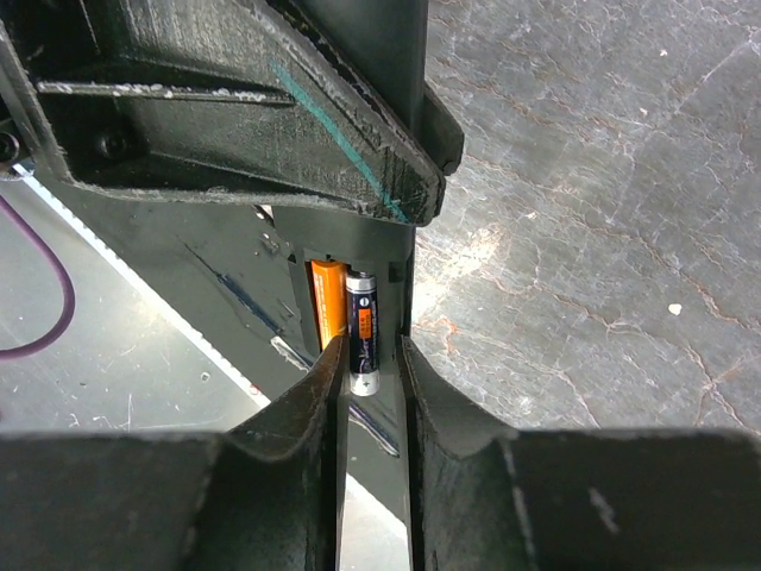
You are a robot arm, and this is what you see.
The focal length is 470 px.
distance from fingertips to the orange battery	2.1 cm
dark battery pixel	(363, 333)
